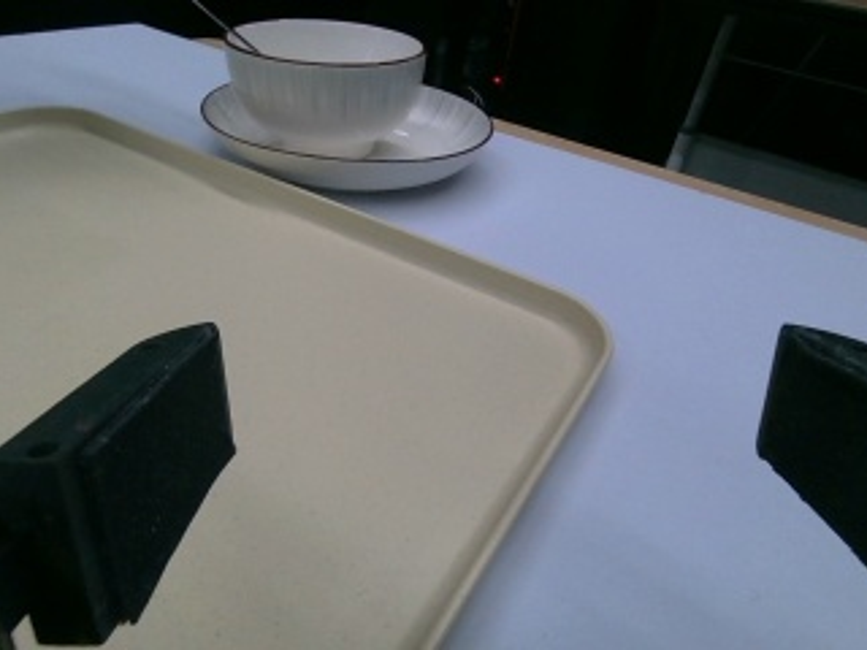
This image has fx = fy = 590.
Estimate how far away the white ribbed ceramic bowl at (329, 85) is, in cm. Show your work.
Physical span ≈ 10.0 cm
Edge pixels: (234, 88), (418, 88)
Apparent span = 418 - 234 = 184 px
Distance from the camera = focal length * physical span / apparent span = 590 * 10.0 / 184 = 32.1 cm
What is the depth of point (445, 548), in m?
0.160
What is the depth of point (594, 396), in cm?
22.1
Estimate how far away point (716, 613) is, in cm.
15.6
